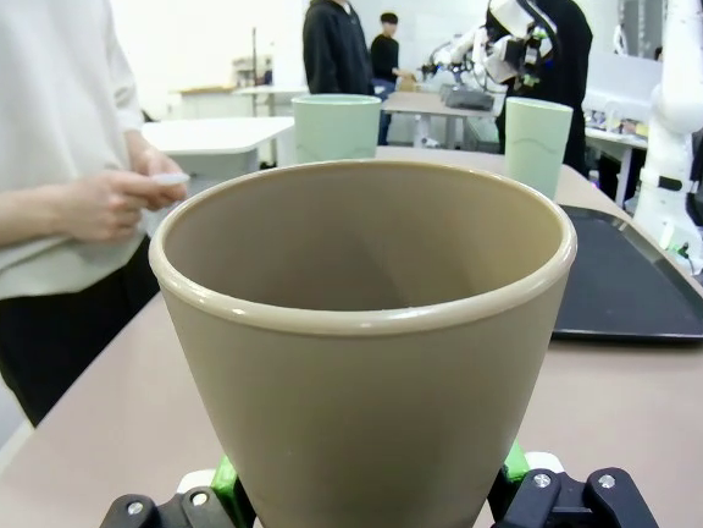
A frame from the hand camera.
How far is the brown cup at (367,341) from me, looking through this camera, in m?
0.055 meters
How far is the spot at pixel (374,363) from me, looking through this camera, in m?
0.057 meters
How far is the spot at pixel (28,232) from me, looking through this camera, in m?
0.393 meters
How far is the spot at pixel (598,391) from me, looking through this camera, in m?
0.274 meters
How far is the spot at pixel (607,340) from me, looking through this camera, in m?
0.324 meters
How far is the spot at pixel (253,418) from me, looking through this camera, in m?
0.068 meters
